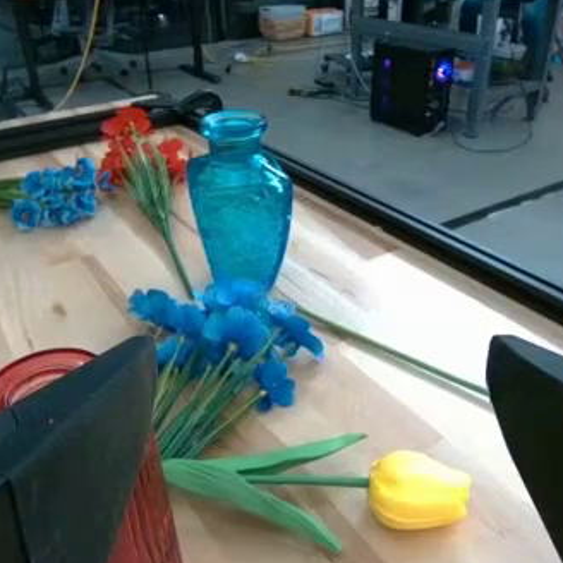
- Which of the green stem located at (x=326, y=323) or the leaf located at (x=196, y=478) could be slid left, as the camera sees it, without getting any closer to the other?
- the leaf
- If a divider is placed between the green stem located at (x=326, y=323) and the leaf located at (x=196, y=478), on which side of it in the image does the leaf located at (x=196, y=478) end up, left or right?
- left
- Turn the image a quarter turn counterclockwise. Which of the green stem located at (x=326, y=323) or the green stalk located at (x=261, y=479) would then be further left?
- the green stem
